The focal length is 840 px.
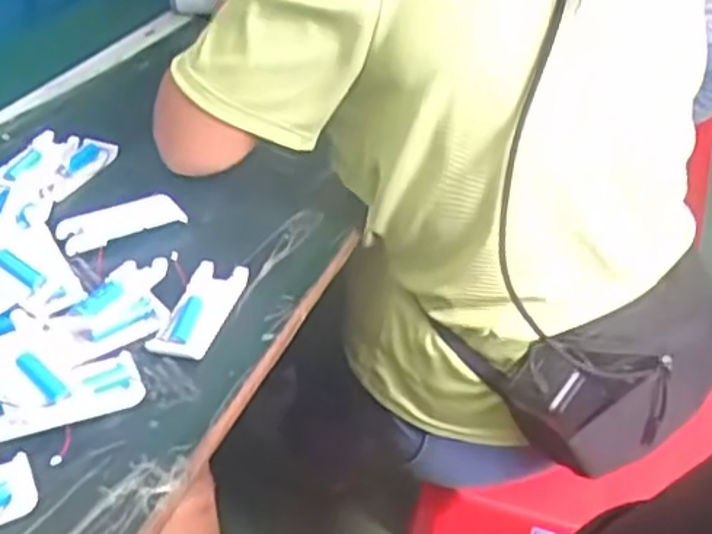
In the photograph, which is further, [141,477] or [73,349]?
[73,349]

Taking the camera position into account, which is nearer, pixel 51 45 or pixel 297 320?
pixel 297 320

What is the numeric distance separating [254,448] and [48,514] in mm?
967

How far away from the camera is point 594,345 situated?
0.714 metres

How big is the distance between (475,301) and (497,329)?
0.033 metres

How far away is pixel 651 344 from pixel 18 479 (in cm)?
50.3

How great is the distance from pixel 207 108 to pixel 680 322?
433mm

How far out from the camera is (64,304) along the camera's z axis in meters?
0.605

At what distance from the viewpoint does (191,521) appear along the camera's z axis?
48.06 inches

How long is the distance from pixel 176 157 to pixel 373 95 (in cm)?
18.0

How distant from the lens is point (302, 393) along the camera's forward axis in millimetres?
1395

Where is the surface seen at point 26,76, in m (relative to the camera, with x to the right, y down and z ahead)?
(-0.558, -0.323, 1.406)

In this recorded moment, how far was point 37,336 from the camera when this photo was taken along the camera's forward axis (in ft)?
1.911

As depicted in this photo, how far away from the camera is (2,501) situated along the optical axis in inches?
18.83

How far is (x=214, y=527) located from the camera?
1230 mm

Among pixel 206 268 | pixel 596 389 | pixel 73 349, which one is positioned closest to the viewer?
pixel 73 349

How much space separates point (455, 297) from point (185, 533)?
2.317ft

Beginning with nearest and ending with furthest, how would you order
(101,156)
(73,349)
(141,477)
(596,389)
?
(141,477), (73,349), (596,389), (101,156)

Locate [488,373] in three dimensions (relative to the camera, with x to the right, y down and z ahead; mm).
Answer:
(116, 93, 743)

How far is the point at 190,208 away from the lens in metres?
0.846

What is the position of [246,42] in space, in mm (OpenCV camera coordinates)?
(-83, -170, 635)

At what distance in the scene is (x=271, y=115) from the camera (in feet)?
2.179

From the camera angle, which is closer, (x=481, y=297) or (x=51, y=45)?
(x=481, y=297)
